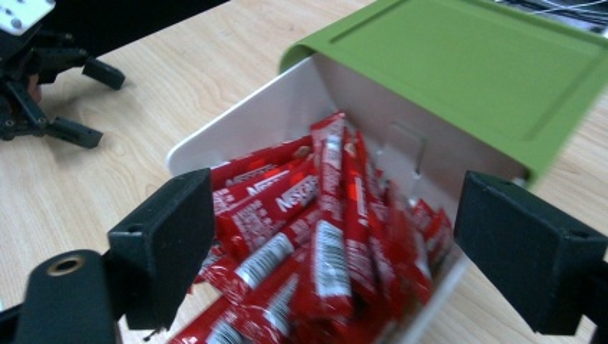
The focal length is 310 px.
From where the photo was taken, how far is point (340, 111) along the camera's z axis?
0.236 meters

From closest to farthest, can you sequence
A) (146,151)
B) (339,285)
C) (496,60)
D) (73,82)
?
(339,285)
(496,60)
(146,151)
(73,82)

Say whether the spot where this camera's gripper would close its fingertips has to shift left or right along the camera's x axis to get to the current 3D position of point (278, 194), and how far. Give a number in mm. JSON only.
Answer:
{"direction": "left", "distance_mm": 22}

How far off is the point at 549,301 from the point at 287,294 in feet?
0.318

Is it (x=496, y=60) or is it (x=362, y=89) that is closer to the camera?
(x=496, y=60)

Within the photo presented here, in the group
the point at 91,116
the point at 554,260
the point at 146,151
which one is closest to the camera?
the point at 554,260

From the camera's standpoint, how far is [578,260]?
0.198ft

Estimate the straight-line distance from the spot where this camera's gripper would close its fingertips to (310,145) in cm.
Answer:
11.1

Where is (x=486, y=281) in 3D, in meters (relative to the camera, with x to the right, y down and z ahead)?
(0.131, 0.079, 0.221)

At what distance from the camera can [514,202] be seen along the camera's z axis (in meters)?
0.072

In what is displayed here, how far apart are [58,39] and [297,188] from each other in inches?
13.20

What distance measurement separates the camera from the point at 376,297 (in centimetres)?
12.9

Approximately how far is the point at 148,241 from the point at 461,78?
0.163m

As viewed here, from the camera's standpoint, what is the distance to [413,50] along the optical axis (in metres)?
0.179

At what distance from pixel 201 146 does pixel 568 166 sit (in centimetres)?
31.3

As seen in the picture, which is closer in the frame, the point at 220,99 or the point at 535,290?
the point at 535,290

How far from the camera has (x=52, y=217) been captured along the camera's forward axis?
0.883ft

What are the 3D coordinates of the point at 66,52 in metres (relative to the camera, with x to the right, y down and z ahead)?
(-0.252, -0.127, 0.329)

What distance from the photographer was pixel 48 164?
0.307 metres

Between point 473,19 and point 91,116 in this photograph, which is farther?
point 91,116

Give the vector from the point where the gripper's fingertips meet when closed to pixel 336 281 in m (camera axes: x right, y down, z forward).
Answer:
(0.004, 0.035, 0.006)

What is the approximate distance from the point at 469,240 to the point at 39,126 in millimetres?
342

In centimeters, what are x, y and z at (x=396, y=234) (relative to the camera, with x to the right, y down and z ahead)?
(3.8, 2.6, 12.8)

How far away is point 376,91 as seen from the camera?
0.195m

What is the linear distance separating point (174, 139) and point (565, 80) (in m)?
0.312

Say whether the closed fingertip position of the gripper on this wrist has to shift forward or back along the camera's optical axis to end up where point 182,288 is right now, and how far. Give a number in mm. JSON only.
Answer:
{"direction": "back", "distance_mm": 38}

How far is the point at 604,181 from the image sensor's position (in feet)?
0.878
